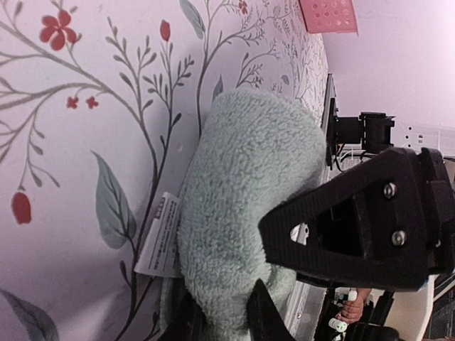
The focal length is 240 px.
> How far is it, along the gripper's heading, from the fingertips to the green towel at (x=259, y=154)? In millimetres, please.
17mm
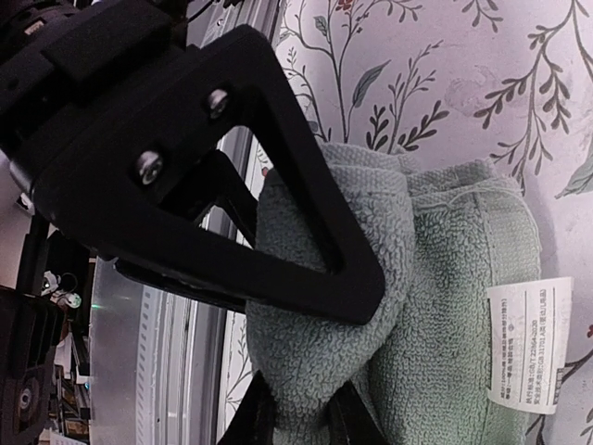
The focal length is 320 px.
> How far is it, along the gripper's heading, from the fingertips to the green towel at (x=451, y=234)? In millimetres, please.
21mm
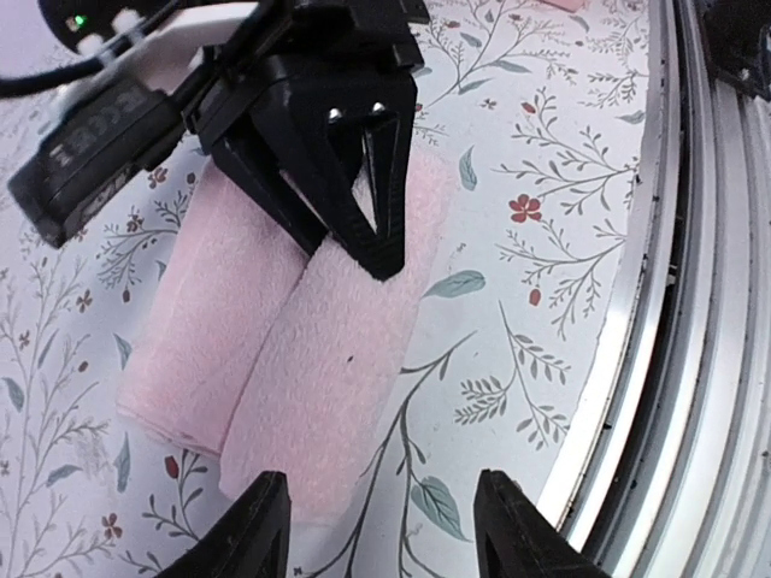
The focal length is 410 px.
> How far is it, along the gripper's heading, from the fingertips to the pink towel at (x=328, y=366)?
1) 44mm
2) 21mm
1) 44mm
